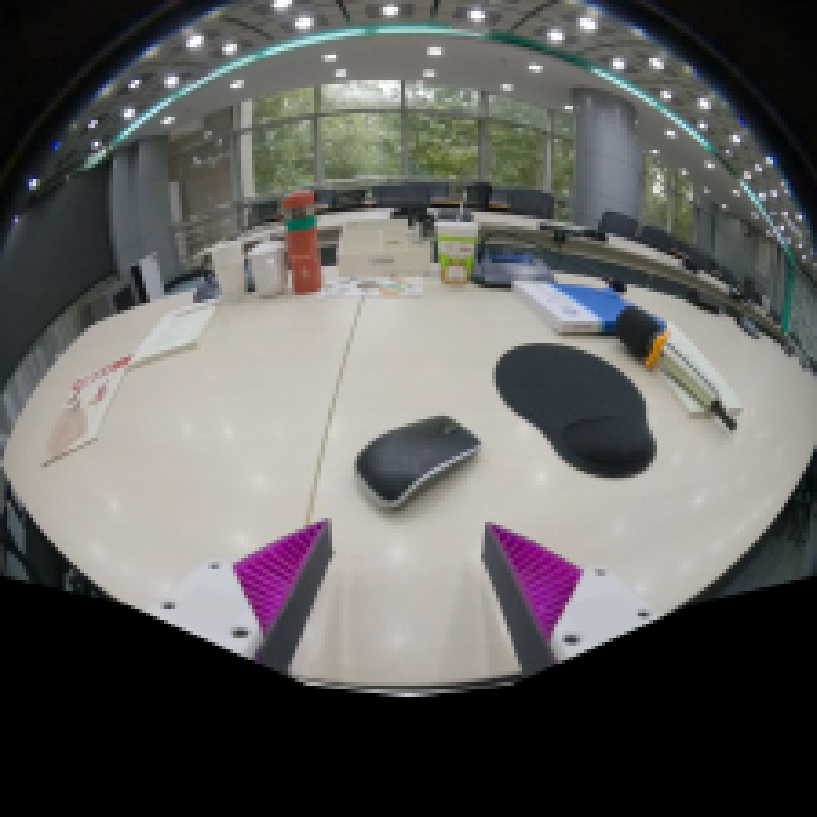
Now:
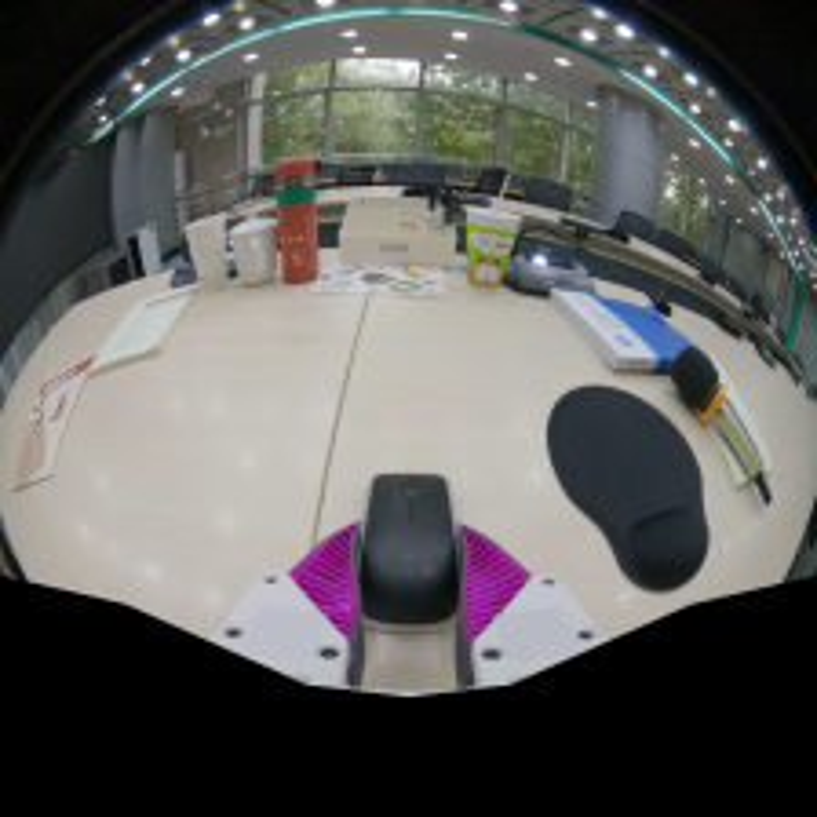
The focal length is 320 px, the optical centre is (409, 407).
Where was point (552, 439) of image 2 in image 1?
[499, 377]
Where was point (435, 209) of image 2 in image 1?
[414, 227]
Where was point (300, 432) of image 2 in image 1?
[316, 380]
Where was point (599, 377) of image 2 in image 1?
[546, 338]
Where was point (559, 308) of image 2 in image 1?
[518, 295]
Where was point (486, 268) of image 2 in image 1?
[455, 269]
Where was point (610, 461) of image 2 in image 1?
[548, 388]
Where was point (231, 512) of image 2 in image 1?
[267, 428]
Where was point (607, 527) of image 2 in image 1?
[544, 428]
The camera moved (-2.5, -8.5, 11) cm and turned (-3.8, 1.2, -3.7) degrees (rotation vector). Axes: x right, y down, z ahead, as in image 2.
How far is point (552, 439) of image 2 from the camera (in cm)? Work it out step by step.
Match in image 1: (499, 377)
Lens distortion: too large to triangulate
Depth by eye ~ 26.5 cm
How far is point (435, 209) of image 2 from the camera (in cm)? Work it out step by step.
Match in image 1: (414, 227)
Lens distortion: too large to triangulate
Depth by eye ~ 55.9 cm
